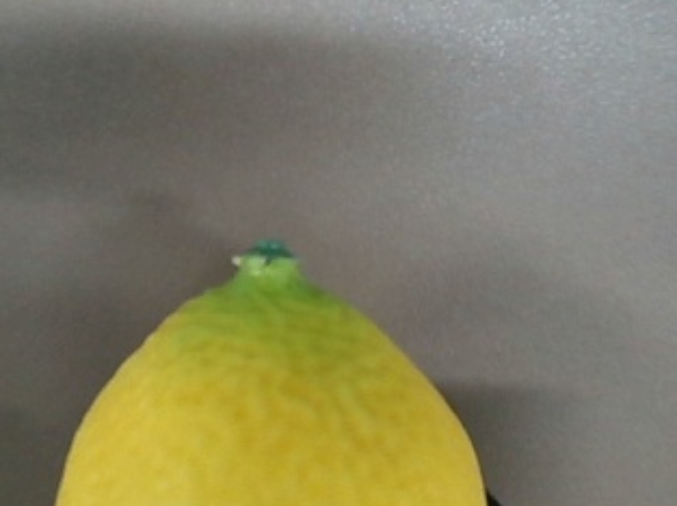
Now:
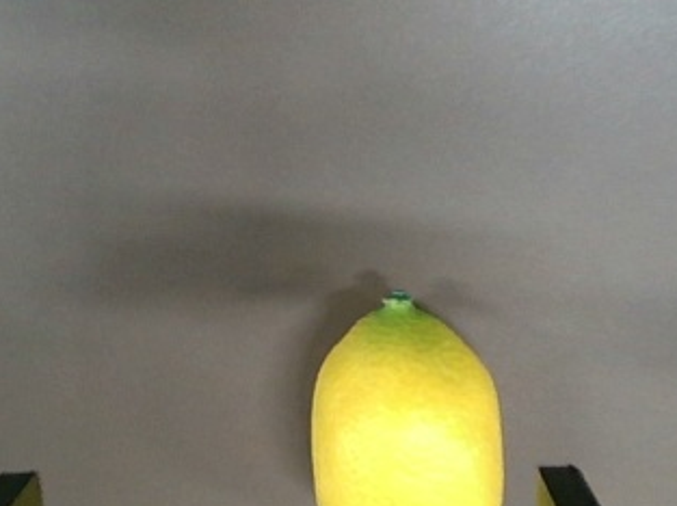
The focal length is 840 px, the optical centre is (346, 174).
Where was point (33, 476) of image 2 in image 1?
on the gripper
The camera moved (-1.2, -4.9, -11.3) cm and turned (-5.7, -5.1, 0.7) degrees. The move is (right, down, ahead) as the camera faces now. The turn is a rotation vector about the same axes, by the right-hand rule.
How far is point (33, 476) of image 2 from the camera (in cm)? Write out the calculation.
Match in image 1: it moves with the camera, so can't triangulate
Depth by eye ≈ 14.7 cm
